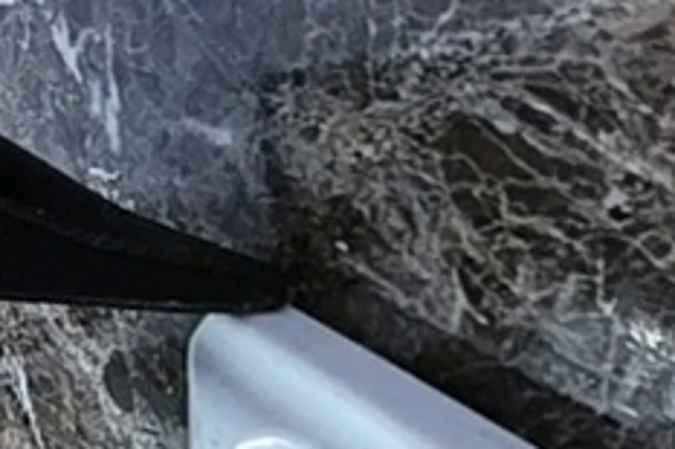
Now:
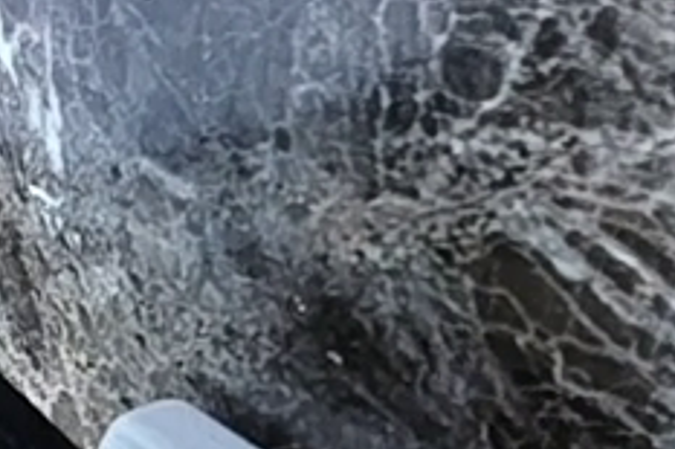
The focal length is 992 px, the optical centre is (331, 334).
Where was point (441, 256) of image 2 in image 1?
[417, 140]
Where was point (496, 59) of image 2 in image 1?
out of view
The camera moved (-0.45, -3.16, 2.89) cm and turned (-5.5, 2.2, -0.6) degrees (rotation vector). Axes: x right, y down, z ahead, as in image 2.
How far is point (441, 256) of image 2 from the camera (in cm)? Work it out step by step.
Match in image 1: (417, 140)
Lens distortion: small
With the camera's turn undone = (417, 140) rotated by (5.5, -2.2, 0.6) degrees = (383, 40)
Disparity in y = 40 − 256 = -216 px
Pixels from centre = 40 − 334 = -294 px
Depth = (focal length × move down − pixels from centre × move ahead) / disparity = (992 × (-3.16) − (-294) × 2.89) / (-216) = (-3134.72 − (-849.66)) / (-216) = -2285.06 / (-216) = 10.6 cm
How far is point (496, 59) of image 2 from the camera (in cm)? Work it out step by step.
Match in image 1: out of view, so can't triangulate
Depth ≈ 9.1 cm
